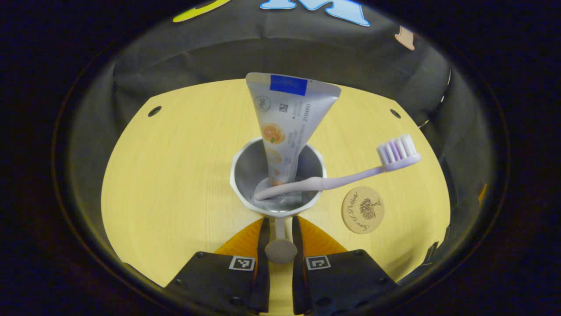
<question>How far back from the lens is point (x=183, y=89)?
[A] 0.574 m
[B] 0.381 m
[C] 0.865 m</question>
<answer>B</answer>
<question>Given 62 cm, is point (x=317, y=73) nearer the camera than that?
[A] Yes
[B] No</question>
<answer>A</answer>
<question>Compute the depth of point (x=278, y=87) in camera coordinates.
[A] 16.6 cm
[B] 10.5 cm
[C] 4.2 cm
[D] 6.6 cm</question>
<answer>D</answer>
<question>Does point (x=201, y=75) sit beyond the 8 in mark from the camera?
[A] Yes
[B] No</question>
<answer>A</answer>
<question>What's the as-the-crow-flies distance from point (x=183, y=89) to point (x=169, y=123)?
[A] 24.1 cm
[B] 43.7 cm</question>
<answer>A</answer>
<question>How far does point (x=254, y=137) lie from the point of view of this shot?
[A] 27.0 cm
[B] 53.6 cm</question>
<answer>A</answer>
